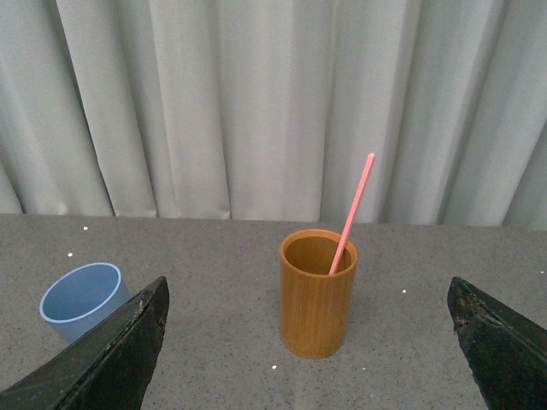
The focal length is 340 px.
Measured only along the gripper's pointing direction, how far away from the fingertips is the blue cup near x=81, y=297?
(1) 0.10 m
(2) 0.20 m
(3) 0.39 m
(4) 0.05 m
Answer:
2
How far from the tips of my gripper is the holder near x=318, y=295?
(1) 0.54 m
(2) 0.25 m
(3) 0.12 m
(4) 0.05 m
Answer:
2
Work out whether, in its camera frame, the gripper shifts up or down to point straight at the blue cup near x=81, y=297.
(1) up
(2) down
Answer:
2
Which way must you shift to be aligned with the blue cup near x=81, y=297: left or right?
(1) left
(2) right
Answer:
1
